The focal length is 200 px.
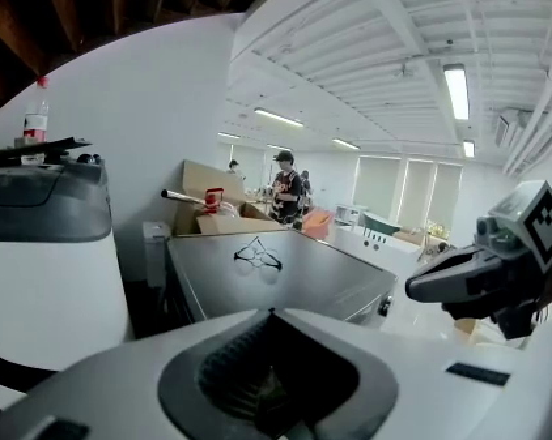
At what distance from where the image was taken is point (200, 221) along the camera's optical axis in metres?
0.927

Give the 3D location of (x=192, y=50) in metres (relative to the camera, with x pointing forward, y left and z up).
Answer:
(1.182, 0.646, 1.354)

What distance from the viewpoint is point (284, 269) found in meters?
0.549

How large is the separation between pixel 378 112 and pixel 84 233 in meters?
4.487

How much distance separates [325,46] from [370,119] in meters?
2.548

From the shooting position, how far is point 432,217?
16.574 ft

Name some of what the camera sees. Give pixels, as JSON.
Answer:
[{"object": "bottle", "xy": [35, 118]}, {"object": "white machine", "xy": [20, 302]}]

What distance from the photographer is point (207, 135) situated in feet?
5.072

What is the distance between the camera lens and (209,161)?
1.642 metres

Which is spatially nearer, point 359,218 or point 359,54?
point 359,54

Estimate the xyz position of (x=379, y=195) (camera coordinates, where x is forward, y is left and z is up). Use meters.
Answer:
(5.925, -3.350, 0.786)

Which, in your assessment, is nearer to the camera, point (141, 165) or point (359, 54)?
point (141, 165)

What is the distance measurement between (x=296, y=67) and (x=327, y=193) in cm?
463.3

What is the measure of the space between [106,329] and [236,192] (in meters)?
1.535

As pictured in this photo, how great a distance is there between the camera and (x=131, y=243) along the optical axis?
1.345 metres

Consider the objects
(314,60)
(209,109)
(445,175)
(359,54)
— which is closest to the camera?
(209,109)

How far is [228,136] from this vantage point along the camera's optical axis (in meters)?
5.378

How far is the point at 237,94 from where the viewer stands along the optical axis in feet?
11.992
